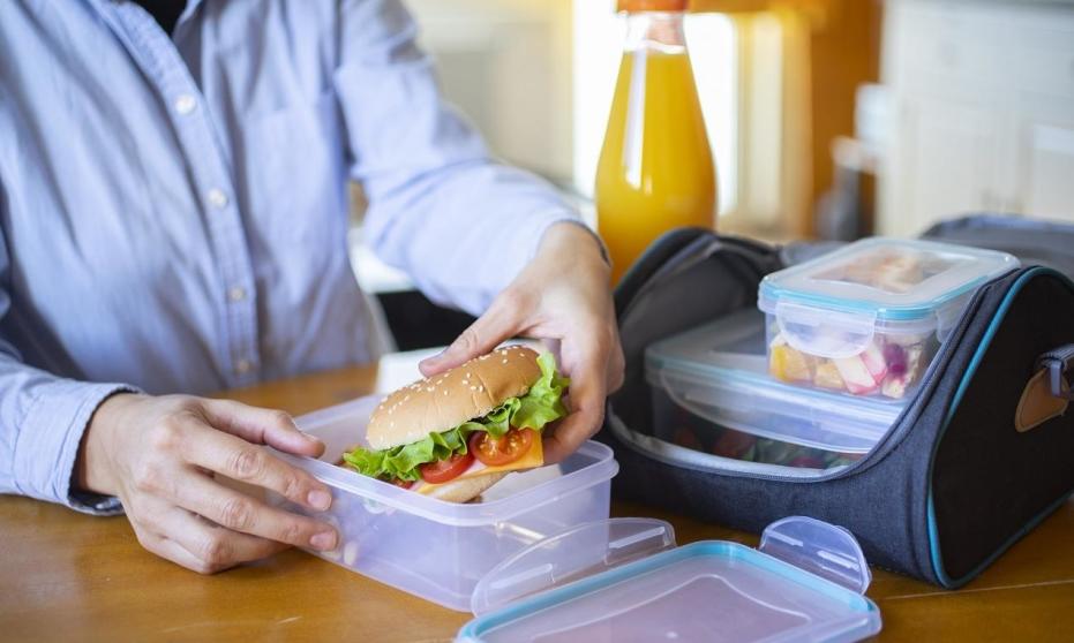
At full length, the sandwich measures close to 12.5 cm.
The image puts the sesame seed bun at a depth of 106.5 cm.
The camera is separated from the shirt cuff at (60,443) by 112.9 cm.
